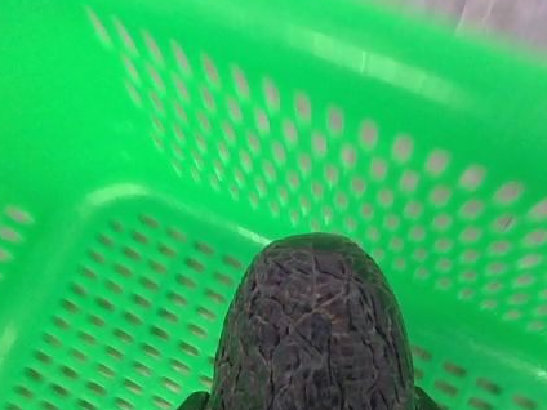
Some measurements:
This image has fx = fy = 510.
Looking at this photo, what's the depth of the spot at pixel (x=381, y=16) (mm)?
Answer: 88 mm
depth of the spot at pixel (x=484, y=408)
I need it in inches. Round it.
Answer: 6 in
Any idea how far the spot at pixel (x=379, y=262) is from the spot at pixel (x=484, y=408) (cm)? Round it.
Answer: 6 cm
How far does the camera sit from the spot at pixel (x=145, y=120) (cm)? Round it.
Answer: 15 cm
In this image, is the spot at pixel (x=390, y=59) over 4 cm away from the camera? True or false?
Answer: true
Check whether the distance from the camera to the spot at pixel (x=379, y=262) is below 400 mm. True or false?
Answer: true
